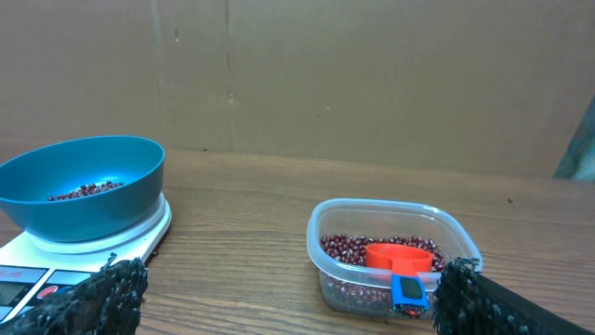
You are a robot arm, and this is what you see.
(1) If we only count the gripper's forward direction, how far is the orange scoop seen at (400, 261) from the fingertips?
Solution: Around 134 millimetres
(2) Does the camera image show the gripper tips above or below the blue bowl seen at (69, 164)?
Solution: Below
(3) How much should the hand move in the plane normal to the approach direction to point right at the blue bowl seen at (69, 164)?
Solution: Left 297 millimetres, down 89 millimetres
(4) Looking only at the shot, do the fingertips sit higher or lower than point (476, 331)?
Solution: Higher
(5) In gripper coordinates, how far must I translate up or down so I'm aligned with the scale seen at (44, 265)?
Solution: Down 148 millimetres
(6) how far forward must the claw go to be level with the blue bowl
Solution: Around 282 millimetres
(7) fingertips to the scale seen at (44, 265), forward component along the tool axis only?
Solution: Around 162 millimetres
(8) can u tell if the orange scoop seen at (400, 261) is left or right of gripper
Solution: Right
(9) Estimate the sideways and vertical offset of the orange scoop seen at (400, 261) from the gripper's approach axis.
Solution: Right 91 millimetres, down 114 millimetres
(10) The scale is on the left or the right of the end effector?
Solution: Left
